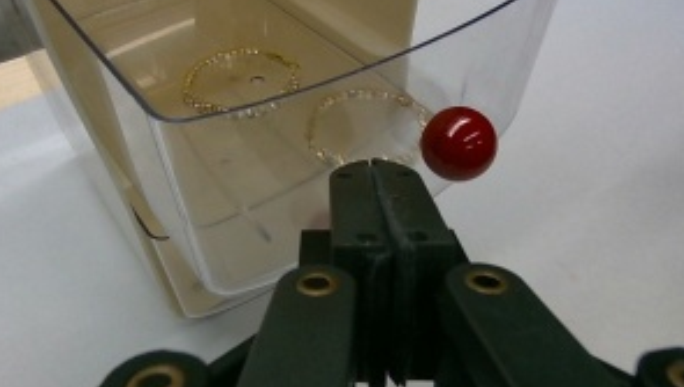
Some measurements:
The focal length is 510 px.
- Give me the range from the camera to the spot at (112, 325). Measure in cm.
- approx. 23.1 centimeters
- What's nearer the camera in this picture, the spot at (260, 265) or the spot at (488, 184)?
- the spot at (260, 265)
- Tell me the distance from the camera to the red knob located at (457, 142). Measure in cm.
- approx. 11.2 centimeters
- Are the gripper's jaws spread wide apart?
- No, the jaws are closed together.
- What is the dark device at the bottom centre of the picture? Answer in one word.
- Gripper
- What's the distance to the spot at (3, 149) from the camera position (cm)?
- approx. 30.9 centimeters
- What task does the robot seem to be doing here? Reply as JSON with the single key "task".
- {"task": "opening or closing a clear plastic drawer"}
